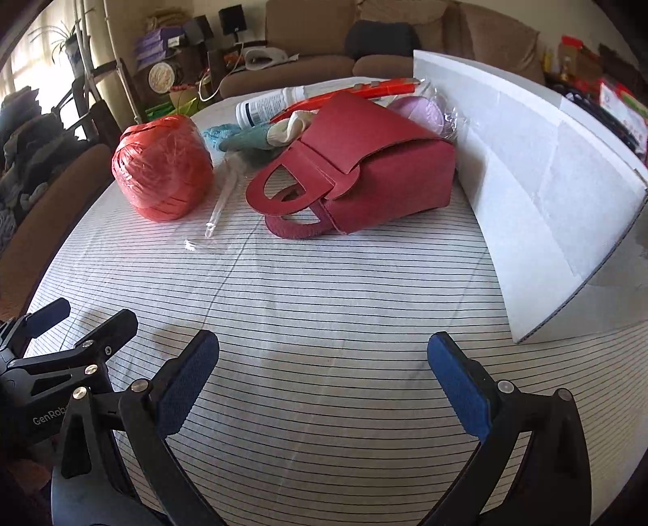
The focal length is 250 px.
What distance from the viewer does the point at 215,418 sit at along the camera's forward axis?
0.325 feet

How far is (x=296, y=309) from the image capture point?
0.136m

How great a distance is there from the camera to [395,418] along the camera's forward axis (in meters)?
0.094

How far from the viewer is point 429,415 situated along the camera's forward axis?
92 mm

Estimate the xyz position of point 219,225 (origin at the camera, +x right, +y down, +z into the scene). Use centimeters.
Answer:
(-8.1, -2.9, 18.8)

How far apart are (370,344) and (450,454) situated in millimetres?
72

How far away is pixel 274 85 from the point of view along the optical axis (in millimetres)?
833

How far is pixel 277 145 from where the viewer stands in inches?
7.79

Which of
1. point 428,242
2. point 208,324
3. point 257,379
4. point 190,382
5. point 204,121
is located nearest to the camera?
point 190,382

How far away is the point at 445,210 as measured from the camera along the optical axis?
173mm

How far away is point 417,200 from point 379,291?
0.062 m

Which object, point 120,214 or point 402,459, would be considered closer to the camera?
point 402,459

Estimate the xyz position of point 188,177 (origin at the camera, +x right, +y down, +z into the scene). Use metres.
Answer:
(-0.111, -0.070, 0.180)

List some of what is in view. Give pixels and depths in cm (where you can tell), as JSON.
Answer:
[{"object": "dark red handbag", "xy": [357, 178], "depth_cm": 13.1}, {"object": "clear plastic stick", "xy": [220, 202]}, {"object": "white cardboard box", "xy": [546, 190]}, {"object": "white bottle", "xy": [271, 107], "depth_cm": 26.0}]

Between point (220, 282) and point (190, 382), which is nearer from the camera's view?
point (190, 382)

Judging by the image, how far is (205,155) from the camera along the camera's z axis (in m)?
0.196

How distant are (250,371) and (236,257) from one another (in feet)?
0.260

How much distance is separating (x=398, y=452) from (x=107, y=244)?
306 mm
